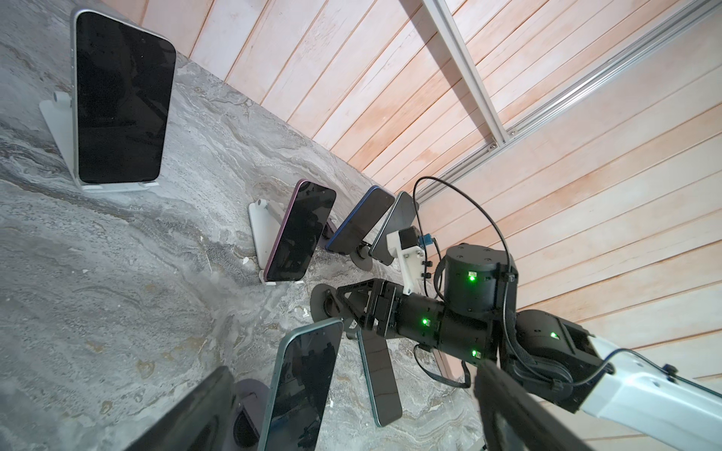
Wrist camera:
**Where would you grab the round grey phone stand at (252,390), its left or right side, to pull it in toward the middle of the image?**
Right.

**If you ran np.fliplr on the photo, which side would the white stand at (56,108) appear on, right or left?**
Right.

